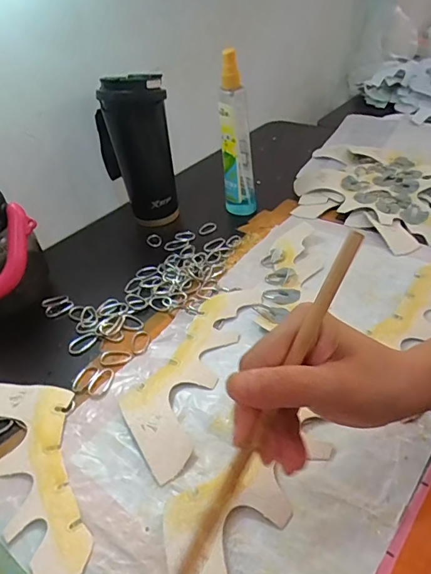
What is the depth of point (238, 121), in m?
0.594
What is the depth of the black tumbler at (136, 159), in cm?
62.9
